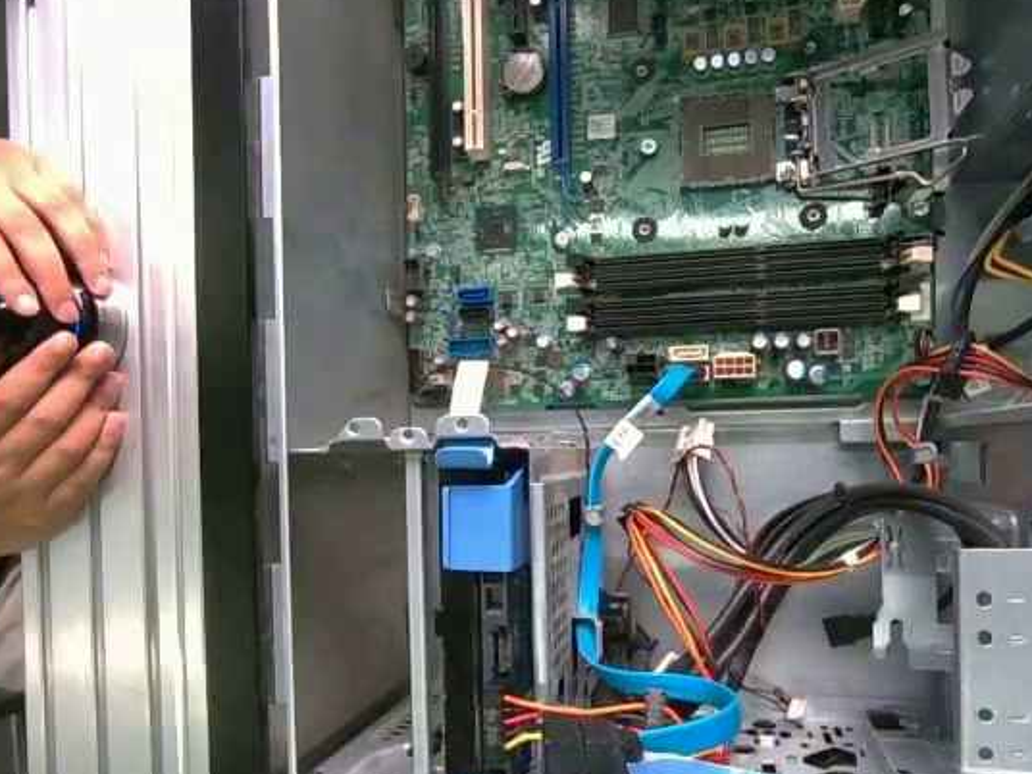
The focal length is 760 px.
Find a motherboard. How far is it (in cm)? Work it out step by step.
Pixel: (613, 218)
Endpoints: (409, 197), (930, 197)
Size in pixels = 930 − 409 = 521 px
Actual size ≈ 24.1 cm
Distance from the camera = focal length × actual size ÷ size in pixels = 760 × 24.1 ÷ 521 = 35.2 cm
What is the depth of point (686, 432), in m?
0.359
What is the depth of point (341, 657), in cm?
31.5
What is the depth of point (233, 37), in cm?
23.3
